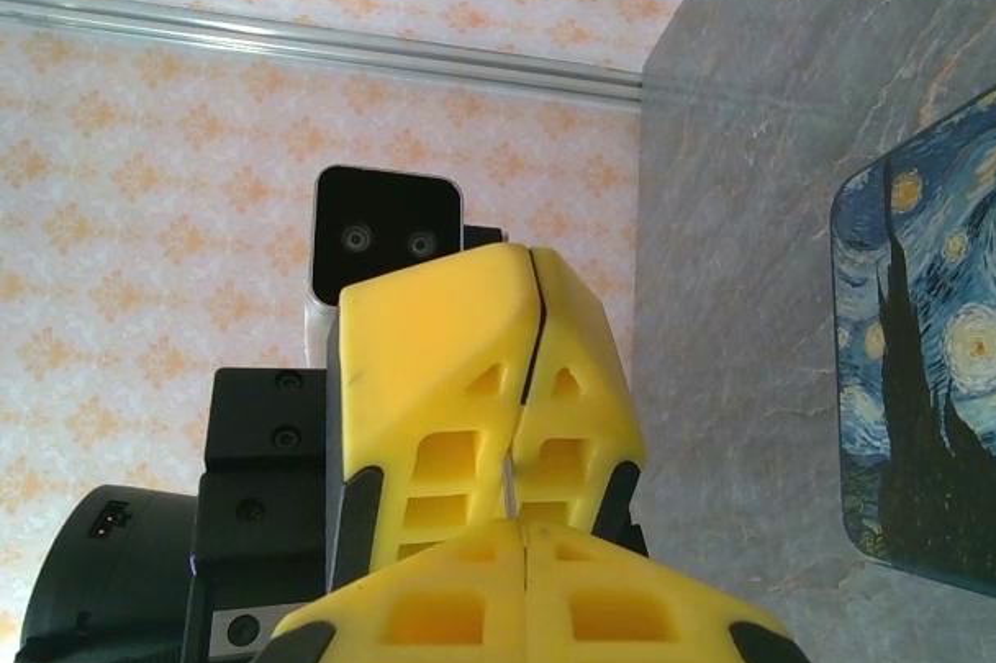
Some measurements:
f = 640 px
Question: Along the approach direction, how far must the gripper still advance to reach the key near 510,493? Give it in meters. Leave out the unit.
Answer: 0.010

